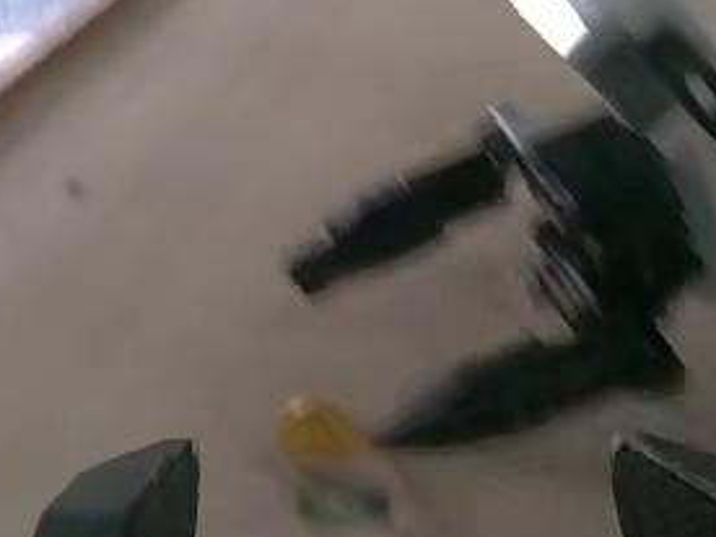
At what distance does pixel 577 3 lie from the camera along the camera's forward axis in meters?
0.30

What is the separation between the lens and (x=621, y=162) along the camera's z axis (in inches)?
11.98

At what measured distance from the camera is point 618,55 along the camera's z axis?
29.4 cm

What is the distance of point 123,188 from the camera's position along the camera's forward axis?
0.45 metres

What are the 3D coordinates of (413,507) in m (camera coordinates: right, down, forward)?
(0.018, 0.076, 0.321)

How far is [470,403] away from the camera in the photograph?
0.31 m

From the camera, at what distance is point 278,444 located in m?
0.34

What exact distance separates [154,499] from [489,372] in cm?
24.0

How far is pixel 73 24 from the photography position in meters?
0.53

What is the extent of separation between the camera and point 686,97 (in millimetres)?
295

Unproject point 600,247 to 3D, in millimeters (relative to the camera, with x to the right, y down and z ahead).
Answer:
(71, -6, 305)

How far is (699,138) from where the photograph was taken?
0.970 feet

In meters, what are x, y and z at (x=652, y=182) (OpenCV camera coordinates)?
(0.085, -0.024, 0.301)
